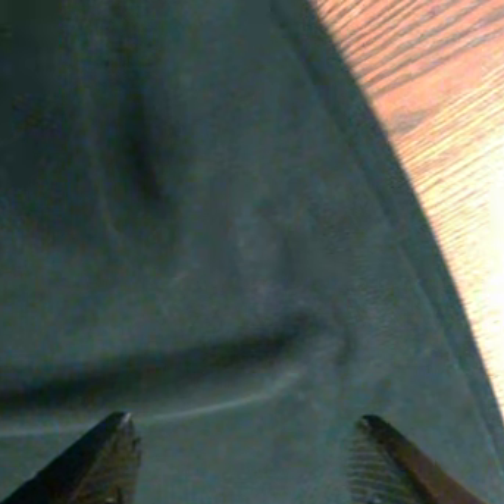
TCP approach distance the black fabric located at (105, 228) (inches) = 4.9
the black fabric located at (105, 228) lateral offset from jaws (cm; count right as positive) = -6.1
